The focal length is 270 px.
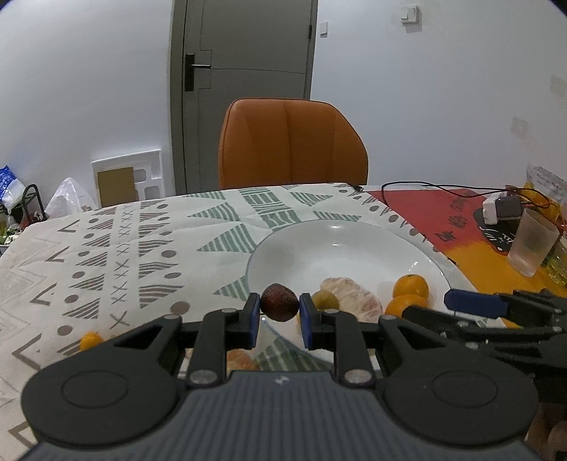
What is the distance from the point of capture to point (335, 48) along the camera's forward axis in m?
1.190

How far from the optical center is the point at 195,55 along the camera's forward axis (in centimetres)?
118.4

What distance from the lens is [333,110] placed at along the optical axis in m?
0.758

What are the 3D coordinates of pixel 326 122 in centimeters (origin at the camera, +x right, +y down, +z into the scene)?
(13.7, -35.1, 74.7)

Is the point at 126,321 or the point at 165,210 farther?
the point at 165,210

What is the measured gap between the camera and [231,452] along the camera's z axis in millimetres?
36

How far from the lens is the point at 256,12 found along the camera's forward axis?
1143mm

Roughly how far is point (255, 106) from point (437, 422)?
74.7 centimetres

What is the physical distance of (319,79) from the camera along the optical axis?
4.626 ft

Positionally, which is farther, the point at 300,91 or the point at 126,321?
the point at 300,91

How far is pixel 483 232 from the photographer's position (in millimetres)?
431

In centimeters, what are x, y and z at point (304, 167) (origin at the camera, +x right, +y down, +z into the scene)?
(6.9, -20.9, 77.4)

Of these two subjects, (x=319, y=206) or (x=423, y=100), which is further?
(x=423, y=100)

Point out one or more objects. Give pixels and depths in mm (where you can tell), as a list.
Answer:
- small orange fruit (90, 340)
- patterned worktop (117, 244): 304 mm
- small dark red fruit (279, 302): 144 mm

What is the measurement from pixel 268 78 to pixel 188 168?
748 millimetres

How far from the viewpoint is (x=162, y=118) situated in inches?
51.66

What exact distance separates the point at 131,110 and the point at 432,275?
1.602m

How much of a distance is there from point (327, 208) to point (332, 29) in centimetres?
138.0
